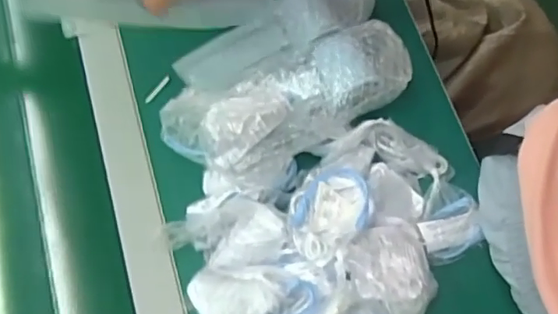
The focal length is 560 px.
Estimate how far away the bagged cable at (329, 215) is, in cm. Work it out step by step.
Opposite edges: (323, 167), (323, 263)
Real size ~ 8.0 cm
Apparent size = 263 - 167 = 96 px
Depth = focal length * real size / apparent size = 560 * 8.0 / 96 = 46.7 cm
